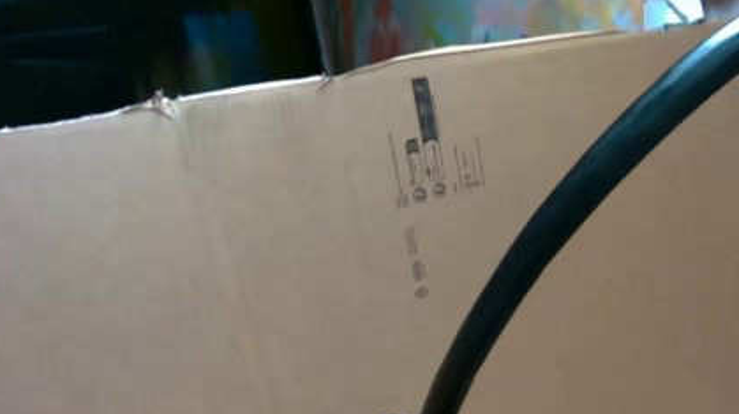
[INFO] the spot at (x=230, y=214) distance to camera: 50.3 cm.
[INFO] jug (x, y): Not in the image.
[INFO] cardboard wall position in the image: (x=127, y=332)
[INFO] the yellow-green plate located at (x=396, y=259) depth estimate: No yellow-green plate in view.
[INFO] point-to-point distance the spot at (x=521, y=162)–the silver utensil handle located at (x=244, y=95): No silver utensil handle in view.
